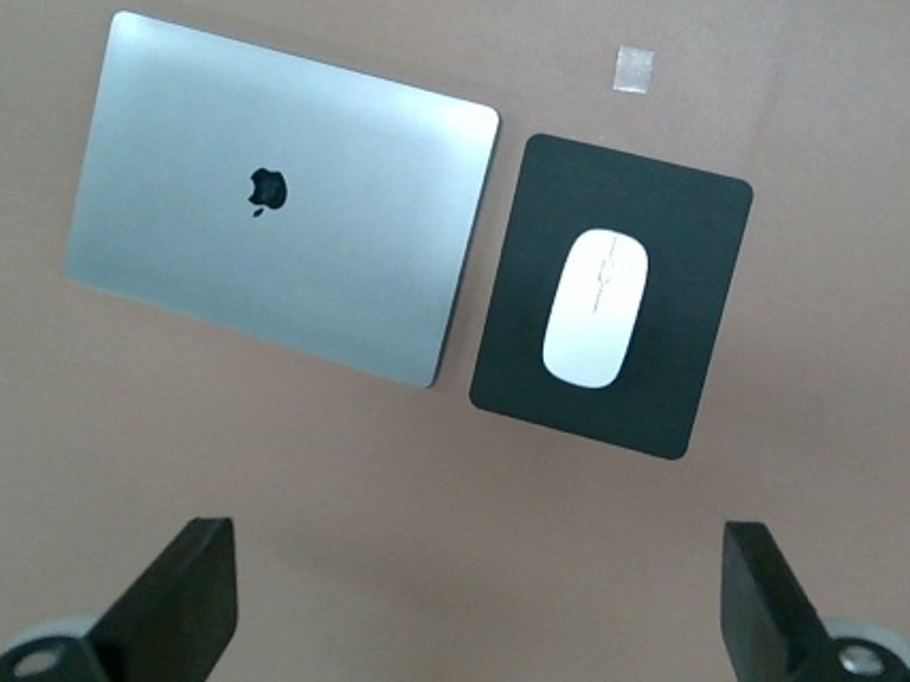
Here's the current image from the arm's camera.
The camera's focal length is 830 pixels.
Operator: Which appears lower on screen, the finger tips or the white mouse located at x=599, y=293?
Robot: In the picture, the finger tips appear lower than the white mouse located at x=599, y=293.
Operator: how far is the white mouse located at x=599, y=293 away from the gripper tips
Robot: My estimate: 0.429 m.
